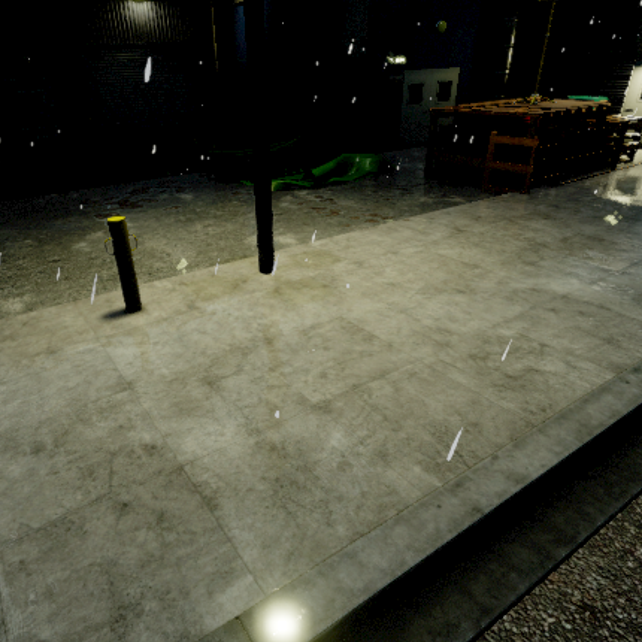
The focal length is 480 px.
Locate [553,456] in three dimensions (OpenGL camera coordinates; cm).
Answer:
(172, -102, -376)

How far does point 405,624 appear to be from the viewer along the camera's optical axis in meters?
2.79

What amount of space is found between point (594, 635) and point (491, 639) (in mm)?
591

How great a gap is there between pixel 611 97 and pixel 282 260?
52.1 feet

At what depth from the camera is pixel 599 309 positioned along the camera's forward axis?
6.05 meters

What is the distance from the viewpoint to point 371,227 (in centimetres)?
909

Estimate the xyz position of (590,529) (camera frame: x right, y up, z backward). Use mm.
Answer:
(1827, -1431, -3447)

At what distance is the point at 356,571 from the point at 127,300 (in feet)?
14.3

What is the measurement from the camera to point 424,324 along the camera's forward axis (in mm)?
5675

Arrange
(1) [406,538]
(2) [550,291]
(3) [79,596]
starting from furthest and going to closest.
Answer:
(2) [550,291] → (1) [406,538] → (3) [79,596]

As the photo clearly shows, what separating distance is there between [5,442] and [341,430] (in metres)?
2.82

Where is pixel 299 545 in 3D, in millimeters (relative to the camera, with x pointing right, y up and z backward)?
(-146, -1426, -2997)

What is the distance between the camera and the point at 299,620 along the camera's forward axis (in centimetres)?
256

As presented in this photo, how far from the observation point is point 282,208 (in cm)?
1102

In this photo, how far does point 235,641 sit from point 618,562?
2.54 meters

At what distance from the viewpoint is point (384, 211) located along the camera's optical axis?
1067 cm

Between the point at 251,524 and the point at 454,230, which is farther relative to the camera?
the point at 454,230

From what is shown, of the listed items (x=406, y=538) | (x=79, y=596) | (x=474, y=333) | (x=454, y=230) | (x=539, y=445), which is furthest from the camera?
(x=454, y=230)

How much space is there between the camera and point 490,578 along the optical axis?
10.1 ft

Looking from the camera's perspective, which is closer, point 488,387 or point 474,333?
point 488,387

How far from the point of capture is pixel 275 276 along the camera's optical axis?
6.96m

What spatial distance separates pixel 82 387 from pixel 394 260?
4893 millimetres

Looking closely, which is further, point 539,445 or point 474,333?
point 474,333
